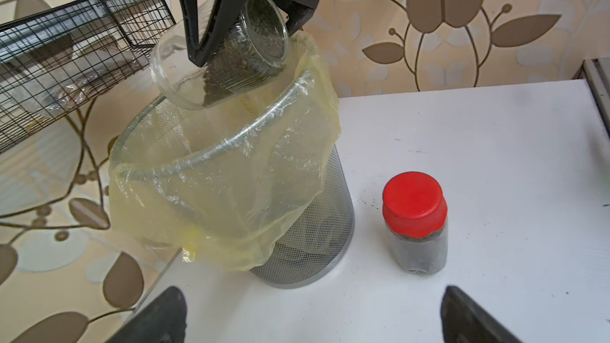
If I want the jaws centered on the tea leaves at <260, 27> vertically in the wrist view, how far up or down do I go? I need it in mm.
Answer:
up 79
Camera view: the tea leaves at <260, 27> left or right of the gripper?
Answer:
left
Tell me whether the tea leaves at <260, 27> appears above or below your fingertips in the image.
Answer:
above
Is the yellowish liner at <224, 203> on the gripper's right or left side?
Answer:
left
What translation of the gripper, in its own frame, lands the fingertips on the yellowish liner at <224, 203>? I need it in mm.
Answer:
left 78, down 51, forward 122
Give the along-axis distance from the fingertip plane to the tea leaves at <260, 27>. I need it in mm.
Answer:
182
